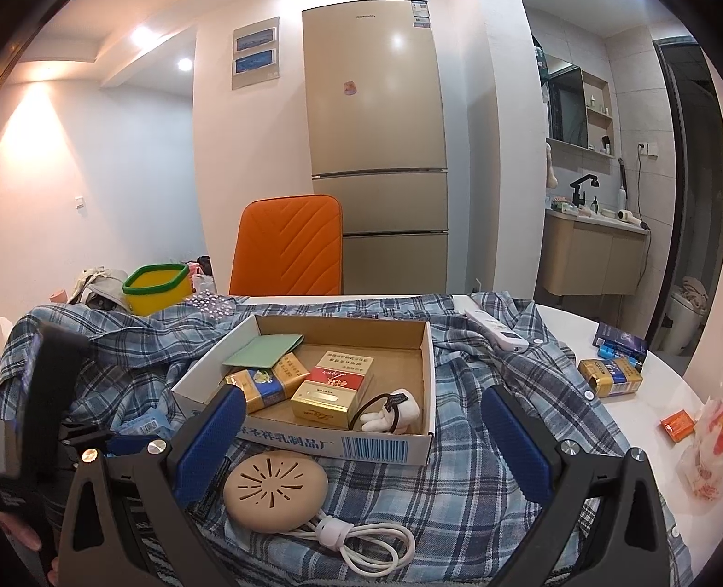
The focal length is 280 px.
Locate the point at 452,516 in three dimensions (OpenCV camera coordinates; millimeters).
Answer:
(65, 157, 146)

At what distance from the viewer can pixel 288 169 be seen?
1.481 meters

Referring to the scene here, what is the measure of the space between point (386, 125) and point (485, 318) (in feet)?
2.827

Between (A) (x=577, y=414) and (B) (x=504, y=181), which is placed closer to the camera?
(A) (x=577, y=414)

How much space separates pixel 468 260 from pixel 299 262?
1201 mm

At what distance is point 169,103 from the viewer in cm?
211.1

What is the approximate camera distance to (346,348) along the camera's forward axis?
0.359 metres

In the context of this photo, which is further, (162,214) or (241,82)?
(162,214)

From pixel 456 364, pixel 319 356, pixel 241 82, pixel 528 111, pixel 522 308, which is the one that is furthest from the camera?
pixel 241 82

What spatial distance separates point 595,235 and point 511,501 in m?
1.418

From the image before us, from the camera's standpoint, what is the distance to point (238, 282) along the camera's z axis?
0.778 meters

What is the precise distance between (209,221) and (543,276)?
201.6 cm

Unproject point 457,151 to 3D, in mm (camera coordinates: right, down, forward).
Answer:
(536, -810, 1391)

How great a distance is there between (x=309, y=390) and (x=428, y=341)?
133mm

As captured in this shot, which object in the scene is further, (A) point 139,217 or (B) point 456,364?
(A) point 139,217

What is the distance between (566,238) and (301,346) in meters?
1.290

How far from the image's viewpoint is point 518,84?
2.705 ft

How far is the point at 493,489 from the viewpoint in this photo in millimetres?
160

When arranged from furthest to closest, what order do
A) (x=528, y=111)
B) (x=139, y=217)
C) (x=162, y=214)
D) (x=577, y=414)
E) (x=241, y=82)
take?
(x=162, y=214)
(x=139, y=217)
(x=241, y=82)
(x=528, y=111)
(x=577, y=414)

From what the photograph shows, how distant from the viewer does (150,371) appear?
0.278 metres

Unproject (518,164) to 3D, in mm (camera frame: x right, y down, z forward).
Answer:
(661, -555, 976)

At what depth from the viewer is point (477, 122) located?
1.152m

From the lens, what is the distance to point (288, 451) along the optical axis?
0.649 feet
